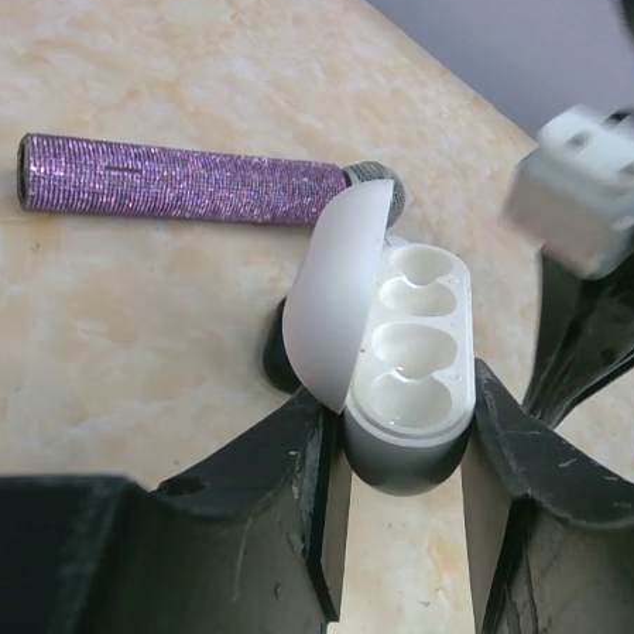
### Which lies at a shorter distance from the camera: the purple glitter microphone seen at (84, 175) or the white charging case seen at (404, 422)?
That would be the white charging case.

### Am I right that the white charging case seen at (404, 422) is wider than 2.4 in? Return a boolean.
False

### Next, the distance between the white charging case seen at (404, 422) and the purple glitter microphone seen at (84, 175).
Just about 27 cm.

